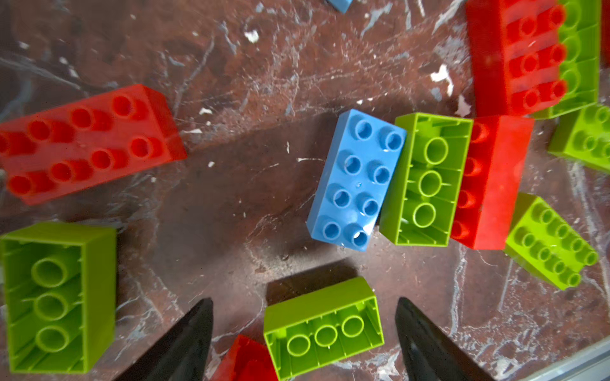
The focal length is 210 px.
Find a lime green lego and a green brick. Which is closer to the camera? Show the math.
Lime green lego: pixel (60, 258), depth ≈ 9.6 cm
Green brick: pixel (322, 327), depth ≈ 11.9 cm
Comparison: 9.6 < 11.9
Closer to the camera: lime green lego
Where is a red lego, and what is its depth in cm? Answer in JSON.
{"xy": [98, 139], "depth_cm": 9.0}
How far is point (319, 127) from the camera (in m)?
0.12
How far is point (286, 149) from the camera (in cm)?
12.0
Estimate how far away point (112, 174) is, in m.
0.09
